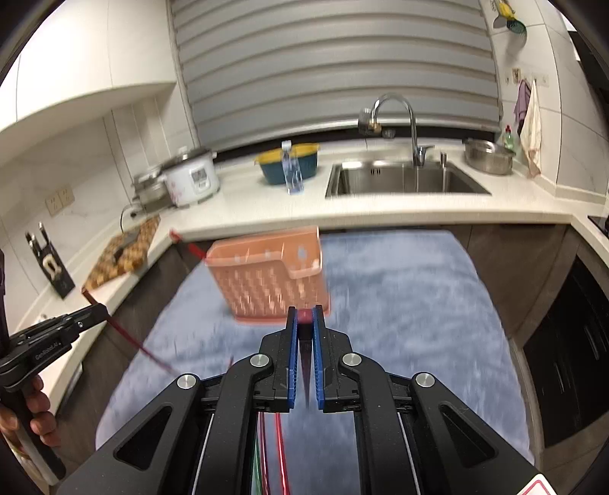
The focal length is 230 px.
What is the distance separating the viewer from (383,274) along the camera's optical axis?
1.494 feet

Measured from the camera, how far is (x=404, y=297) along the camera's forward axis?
39.1 cm

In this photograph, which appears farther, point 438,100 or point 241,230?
point 438,100

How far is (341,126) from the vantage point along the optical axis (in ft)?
3.305

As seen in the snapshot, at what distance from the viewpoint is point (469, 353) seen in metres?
0.267

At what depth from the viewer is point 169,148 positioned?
1145mm

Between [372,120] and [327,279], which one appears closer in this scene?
[327,279]

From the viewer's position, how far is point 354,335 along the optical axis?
0.353 m

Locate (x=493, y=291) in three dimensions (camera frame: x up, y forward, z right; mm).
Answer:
(-134, 682, 717)

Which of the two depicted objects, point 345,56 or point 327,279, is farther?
point 345,56

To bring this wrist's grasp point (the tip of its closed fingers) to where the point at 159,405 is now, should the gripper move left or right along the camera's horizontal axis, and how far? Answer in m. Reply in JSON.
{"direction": "left", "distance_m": 0.042}

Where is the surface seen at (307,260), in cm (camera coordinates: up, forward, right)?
(-0.7, 40.2, 0.3)

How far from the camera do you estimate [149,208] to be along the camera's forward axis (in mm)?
1019

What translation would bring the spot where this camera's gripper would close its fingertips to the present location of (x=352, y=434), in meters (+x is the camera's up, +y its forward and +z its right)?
(-0.186, 0.098, 0.057)

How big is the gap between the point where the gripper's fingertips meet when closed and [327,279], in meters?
0.356

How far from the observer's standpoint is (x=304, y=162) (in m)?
0.836

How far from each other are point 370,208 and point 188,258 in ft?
2.237

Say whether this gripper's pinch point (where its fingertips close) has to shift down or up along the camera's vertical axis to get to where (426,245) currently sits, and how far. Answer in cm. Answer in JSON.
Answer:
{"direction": "up", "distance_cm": 6.2}

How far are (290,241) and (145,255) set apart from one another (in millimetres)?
547

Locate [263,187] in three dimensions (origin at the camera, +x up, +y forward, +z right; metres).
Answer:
(0.286, 0.945, -0.178)

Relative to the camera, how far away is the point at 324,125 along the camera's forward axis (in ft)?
3.347

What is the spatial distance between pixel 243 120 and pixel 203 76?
1.223 ft

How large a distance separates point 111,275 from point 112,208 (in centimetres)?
69.8

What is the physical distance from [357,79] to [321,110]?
9.40 inches

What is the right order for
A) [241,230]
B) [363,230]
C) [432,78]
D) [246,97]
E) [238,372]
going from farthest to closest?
[246,97] > [432,78] > [241,230] > [363,230] > [238,372]

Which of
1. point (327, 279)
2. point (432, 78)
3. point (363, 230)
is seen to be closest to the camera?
point (327, 279)

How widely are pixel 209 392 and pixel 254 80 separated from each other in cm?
127.3
